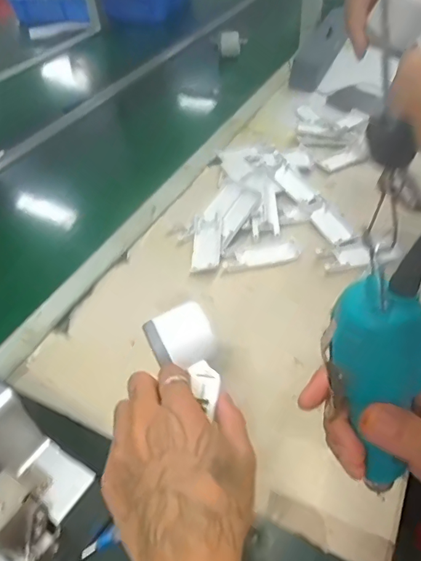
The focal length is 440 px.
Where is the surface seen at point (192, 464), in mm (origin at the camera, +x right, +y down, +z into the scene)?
(-10, 110, 264)

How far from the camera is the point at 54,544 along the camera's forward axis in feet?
1.010

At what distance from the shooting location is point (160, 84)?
5.165ft

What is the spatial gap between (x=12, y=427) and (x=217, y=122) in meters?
1.436

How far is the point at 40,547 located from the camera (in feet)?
0.988

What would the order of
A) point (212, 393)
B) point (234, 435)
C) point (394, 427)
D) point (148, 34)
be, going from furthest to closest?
point (148, 34)
point (212, 393)
point (234, 435)
point (394, 427)

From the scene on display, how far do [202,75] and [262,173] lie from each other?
95.1 cm

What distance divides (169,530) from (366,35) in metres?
0.473

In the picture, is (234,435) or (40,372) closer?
(234,435)

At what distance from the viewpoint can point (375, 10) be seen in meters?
0.423

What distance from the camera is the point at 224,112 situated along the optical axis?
1.502 m

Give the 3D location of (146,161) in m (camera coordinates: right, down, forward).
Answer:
(-0.262, -0.490, 1.815)

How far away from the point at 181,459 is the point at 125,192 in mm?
1785

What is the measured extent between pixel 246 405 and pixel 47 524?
22.5 cm

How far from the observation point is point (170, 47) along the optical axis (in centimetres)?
143.0

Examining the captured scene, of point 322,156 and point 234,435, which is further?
point 322,156

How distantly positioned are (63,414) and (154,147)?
148.6 centimetres

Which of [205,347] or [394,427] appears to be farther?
[205,347]

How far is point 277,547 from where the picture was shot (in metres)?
0.359

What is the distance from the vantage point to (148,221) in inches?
26.90

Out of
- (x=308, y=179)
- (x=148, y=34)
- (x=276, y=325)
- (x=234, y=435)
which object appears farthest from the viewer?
(x=148, y=34)

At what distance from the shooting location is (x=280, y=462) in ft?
1.414

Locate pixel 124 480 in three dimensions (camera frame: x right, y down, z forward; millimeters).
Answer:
(-54, 125, 275)
